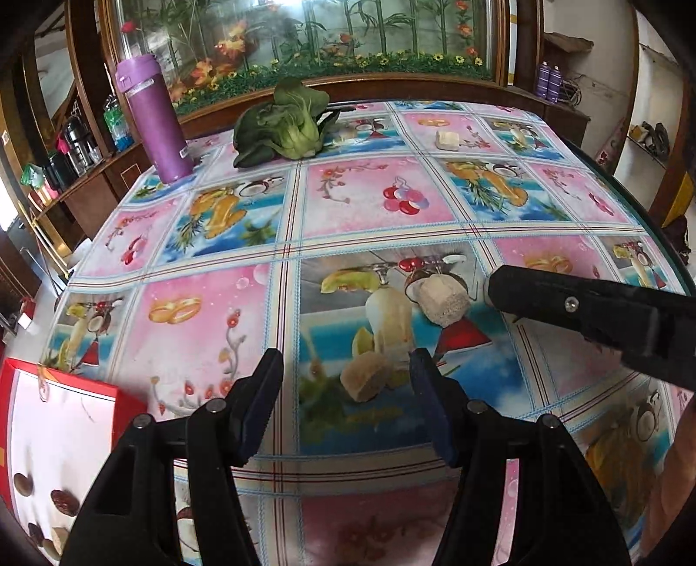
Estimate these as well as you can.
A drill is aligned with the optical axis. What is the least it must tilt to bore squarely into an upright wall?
roughly 51°
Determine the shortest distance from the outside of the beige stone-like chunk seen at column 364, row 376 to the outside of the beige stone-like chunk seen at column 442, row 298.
roughly 1.1 inches
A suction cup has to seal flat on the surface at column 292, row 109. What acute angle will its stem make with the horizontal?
roughly 30°
